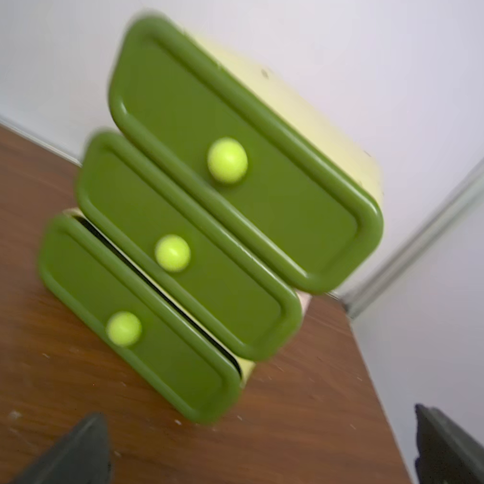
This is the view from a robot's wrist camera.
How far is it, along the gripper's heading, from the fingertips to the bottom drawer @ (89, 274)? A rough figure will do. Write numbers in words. sixteen centimetres
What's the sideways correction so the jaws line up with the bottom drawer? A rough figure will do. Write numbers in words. left by thirteen centimetres
